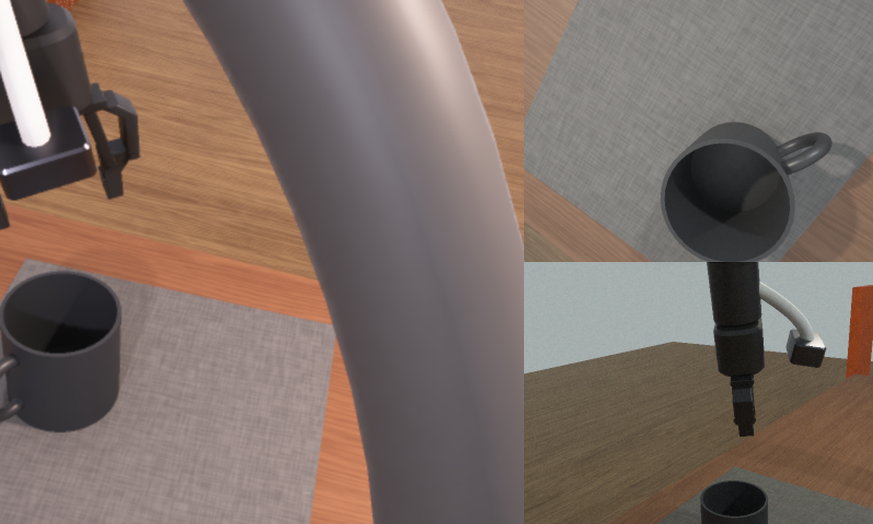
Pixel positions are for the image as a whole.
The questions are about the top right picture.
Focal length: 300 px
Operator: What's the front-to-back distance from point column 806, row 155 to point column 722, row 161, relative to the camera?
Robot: 8.6 centimetres
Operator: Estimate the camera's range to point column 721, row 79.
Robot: 27.2 centimetres
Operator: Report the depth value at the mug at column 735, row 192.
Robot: 28.0 centimetres
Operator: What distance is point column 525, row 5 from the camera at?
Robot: 29.9 centimetres
